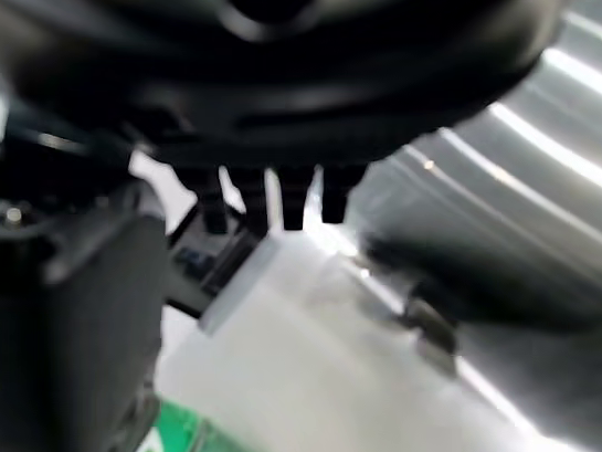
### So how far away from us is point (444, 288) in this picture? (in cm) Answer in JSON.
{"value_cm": 23.5}

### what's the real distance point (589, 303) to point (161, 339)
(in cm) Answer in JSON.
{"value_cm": 20.4}

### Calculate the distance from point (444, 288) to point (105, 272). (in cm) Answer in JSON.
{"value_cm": 22.2}

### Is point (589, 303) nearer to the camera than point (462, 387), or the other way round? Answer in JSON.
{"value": "point (589, 303)"}

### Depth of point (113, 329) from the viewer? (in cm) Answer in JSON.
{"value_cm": 7.2}

